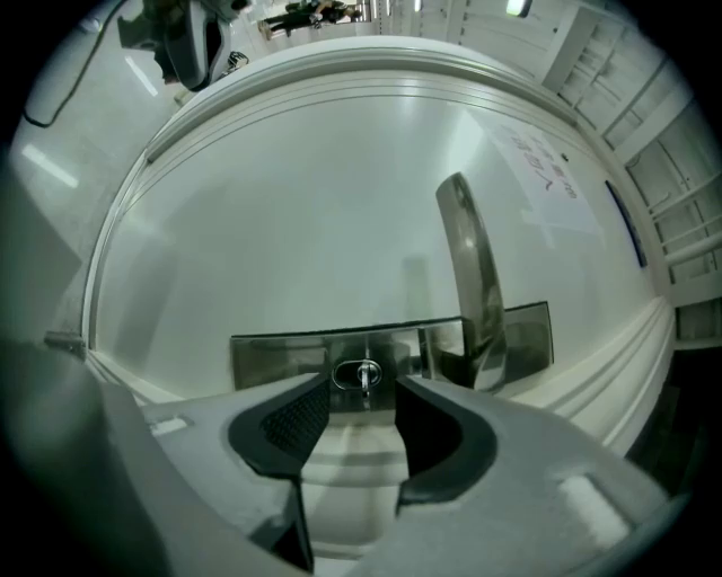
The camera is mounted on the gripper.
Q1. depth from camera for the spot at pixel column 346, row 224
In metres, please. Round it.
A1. From where the picture was taken, the spot at pixel column 346, row 224 is about 0.16 metres away.

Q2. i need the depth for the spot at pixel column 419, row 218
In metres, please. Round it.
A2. From where the picture was taken, the spot at pixel column 419, row 218 is about 0.16 metres away.

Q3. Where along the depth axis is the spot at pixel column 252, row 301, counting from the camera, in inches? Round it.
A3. In camera coordinates, the spot at pixel column 252, row 301 has a depth of 6 inches.

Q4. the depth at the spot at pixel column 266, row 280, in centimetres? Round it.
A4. The distance between the lens and the spot at pixel column 266, row 280 is 15 centimetres.

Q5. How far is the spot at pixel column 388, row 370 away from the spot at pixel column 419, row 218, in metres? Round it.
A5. The spot at pixel column 388, row 370 and the spot at pixel column 419, row 218 are 0.14 metres apart.

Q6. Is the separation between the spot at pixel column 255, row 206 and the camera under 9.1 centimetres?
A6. No

